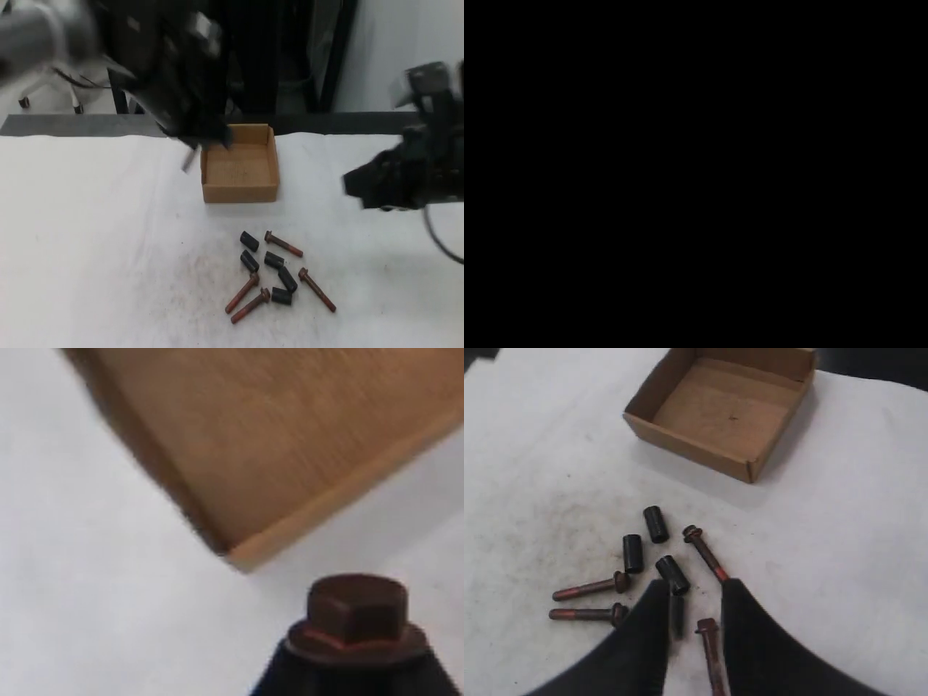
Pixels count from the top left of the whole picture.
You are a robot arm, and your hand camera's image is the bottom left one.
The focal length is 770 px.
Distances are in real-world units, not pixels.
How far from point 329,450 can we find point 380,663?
9.03 inches

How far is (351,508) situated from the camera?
0.320 metres

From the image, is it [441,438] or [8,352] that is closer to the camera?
[441,438]

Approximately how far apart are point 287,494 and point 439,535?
0.216 feet

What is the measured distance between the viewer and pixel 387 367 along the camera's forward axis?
32.8cm

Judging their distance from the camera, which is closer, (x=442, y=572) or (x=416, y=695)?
(x=416, y=695)

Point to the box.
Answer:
[340, 480]

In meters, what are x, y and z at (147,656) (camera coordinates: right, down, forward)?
(-0.032, 0.053, 0.319)

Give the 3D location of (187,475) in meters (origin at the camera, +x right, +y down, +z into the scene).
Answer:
(-0.018, -0.019, 0.329)

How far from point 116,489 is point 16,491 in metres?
0.041

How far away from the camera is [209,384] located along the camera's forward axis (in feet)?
1.102

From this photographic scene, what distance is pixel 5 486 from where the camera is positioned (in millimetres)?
339

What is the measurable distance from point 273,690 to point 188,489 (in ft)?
0.768

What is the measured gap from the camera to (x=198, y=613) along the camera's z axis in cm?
32.0

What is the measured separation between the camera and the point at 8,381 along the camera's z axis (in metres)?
0.347

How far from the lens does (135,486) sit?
333mm

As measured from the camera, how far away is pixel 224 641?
316mm

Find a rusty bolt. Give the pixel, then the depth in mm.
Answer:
(356, 609), 103 mm

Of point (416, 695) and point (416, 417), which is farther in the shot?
point (416, 417)
